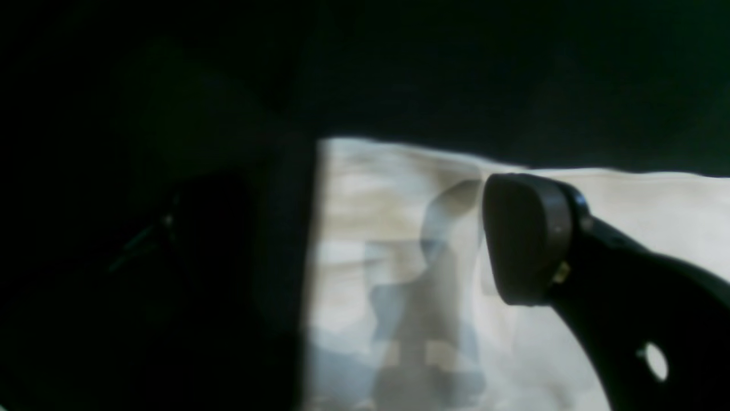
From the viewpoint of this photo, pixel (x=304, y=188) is 122 millimetres away.
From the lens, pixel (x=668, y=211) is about 146 millimetres away.
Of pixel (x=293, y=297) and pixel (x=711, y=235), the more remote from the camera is pixel (x=711, y=235).
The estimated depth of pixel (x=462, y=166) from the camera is 133 millimetres.
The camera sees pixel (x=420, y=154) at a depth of 133 millimetres.
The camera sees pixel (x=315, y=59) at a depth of 129 millimetres.
